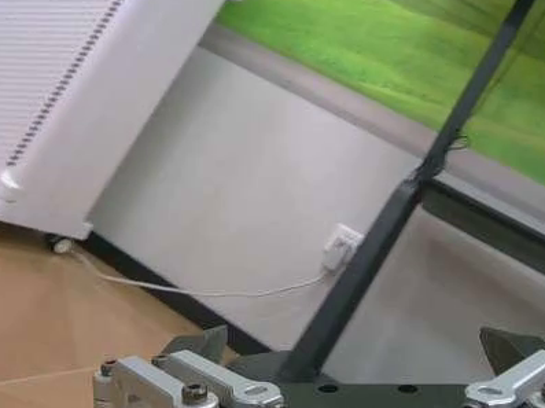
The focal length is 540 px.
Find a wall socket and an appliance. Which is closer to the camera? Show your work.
Wall socket: pixel (342, 245), depth ≈ 138.5 cm
Appliance: pixel (55, 3), depth ≈ 111.1 cm
Comparison: 111.1 < 138.5
Closer to the camera: appliance
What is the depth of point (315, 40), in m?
1.536
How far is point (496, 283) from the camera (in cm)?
133.4
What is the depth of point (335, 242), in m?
1.388
